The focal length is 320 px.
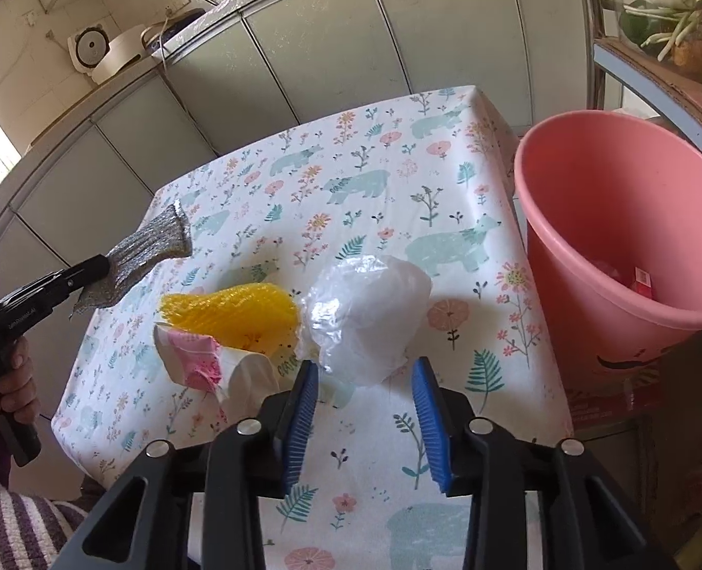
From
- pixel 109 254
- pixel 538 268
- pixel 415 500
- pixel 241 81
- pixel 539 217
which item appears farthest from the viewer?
pixel 241 81

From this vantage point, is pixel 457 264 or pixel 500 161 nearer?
pixel 457 264

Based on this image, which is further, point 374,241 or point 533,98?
point 533,98

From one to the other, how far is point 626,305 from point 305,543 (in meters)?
0.21

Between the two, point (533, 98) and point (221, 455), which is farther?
point (533, 98)

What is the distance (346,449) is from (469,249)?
0.14 meters

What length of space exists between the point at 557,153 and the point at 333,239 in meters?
0.22

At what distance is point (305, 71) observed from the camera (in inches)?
32.79

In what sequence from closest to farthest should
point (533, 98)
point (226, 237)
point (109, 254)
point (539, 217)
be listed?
point (539, 217), point (109, 254), point (226, 237), point (533, 98)

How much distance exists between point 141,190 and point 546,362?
1050mm

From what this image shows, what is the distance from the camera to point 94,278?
7.78 inches

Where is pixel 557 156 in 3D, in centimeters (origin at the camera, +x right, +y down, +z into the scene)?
(18.5, -11.8, 22.4)

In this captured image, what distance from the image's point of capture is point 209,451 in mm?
68

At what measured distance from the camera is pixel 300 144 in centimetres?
35.6

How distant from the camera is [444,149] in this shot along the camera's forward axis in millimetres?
255

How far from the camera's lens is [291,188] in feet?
1.01

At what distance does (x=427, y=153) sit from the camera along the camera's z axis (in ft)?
0.86

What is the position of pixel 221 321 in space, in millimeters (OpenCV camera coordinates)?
(-81, 23, 185)

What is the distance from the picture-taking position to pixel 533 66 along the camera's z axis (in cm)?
68.2

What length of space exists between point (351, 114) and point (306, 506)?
38.0cm

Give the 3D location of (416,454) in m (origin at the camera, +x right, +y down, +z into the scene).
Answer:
(0.030, 0.080, 0.131)

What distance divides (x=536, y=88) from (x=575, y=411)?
971 millimetres

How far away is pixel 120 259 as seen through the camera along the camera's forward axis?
213mm
